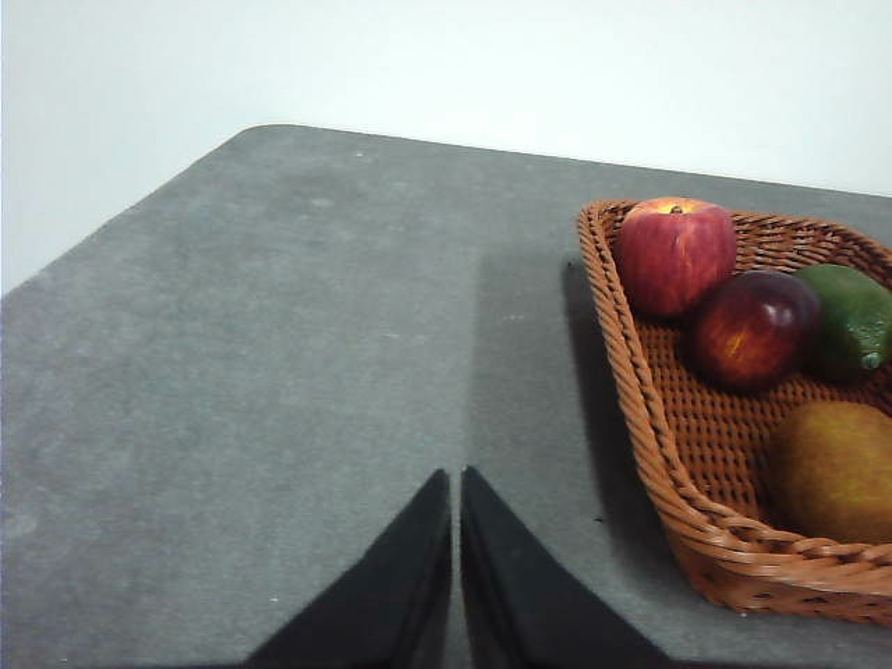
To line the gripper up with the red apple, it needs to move 4.8 inches to the right.
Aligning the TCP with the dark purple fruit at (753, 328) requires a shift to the right.
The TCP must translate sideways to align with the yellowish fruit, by 5.6 inches to the right.
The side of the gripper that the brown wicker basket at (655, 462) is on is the right.
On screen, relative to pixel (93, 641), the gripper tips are higher.
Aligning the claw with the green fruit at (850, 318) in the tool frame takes 8.0 inches to the right and 1.5 inches down.
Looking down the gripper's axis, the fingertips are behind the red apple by 9.6 inches.
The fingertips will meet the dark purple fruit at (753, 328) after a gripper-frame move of 5.7 inches to the right, 1.4 inches down and 7.4 inches forward.
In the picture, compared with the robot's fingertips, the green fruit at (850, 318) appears higher.
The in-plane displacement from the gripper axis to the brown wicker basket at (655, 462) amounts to 2.6 inches to the right and 1.7 inches down.
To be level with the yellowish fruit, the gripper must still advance 4.0 inches.
